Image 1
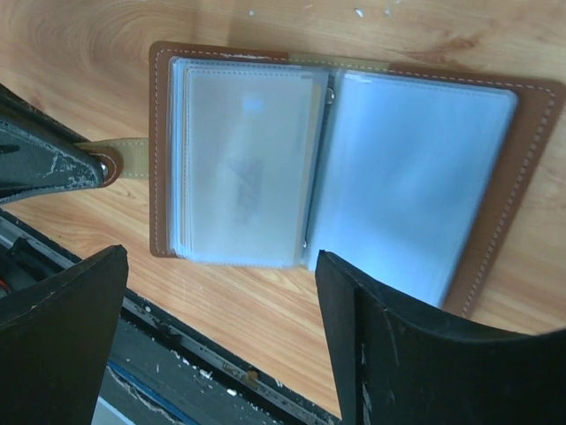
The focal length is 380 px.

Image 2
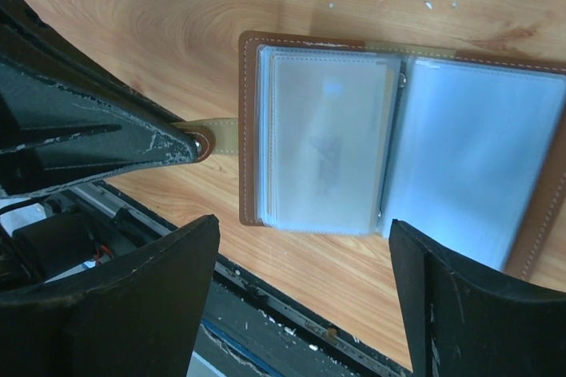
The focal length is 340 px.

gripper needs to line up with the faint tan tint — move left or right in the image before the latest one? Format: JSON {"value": "left"}
